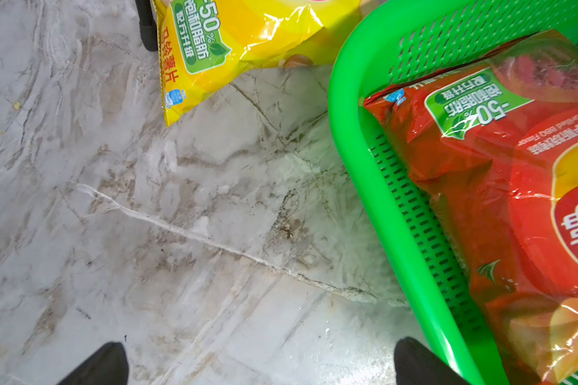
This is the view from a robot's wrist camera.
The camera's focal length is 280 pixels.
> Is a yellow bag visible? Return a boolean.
True
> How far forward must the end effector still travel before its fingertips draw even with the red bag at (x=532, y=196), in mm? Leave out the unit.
78
